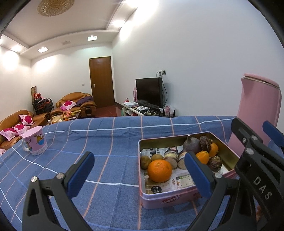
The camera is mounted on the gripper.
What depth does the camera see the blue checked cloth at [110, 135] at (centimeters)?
Looks like 31.6cm.
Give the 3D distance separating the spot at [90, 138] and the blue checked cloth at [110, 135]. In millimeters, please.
roughly 69mm
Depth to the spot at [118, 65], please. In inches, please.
I'd say 131.7in.
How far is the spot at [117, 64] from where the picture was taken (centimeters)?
345.3cm.
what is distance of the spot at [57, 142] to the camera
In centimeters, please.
32.4cm or so.
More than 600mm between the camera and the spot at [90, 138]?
Nope.
